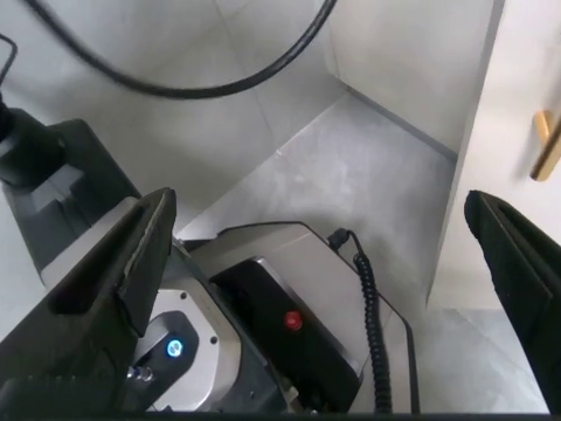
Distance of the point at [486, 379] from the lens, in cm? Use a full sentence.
Seen from the camera, the point at [486, 379] lies at a depth of 64.9 cm.

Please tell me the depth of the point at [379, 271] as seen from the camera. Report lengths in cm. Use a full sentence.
From where the picture was taken, the point at [379, 271] is about 80.7 cm away.

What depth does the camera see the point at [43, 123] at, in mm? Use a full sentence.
The distance from the camera to the point at [43, 123] is 703 mm.

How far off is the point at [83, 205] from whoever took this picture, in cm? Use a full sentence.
The camera is separated from the point at [83, 205] by 66.3 cm.

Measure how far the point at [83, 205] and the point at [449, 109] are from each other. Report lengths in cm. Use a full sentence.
The 3D distance between the point at [83, 205] and the point at [449, 109] comes to 63.4 cm.

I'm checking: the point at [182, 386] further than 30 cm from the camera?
yes

